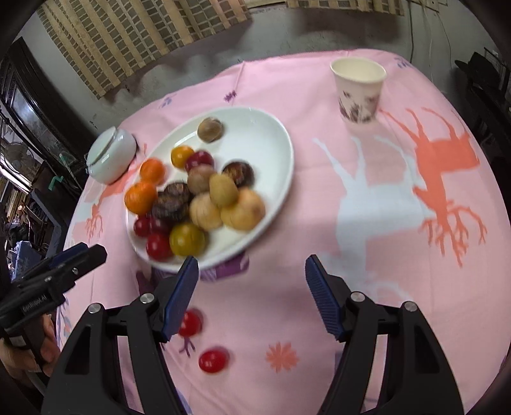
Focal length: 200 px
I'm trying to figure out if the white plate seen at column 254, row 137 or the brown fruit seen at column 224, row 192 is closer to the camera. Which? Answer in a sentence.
Checking the white plate seen at column 254, row 137 against the brown fruit seen at column 224, row 192, the one with less depth is the brown fruit.
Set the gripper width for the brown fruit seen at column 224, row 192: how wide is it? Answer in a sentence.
To fit around the brown fruit seen at column 224, row 192, the fingers should spread 26 millimeters.
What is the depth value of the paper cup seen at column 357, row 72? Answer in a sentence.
Measured from the camera, the paper cup seen at column 357, row 72 is 187 millimeters away.
